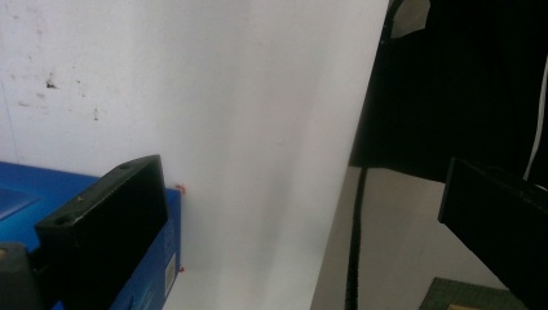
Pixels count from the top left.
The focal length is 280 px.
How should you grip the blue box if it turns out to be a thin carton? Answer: Gently, without crushing its sides.
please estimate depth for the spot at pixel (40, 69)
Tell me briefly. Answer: Its depth is about 22.6 centimetres.
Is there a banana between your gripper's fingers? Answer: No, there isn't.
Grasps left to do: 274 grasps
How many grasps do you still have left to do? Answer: I have 274 grasps left to do.
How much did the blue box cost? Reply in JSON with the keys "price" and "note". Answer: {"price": null, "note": "The price can't be told from the photo."}
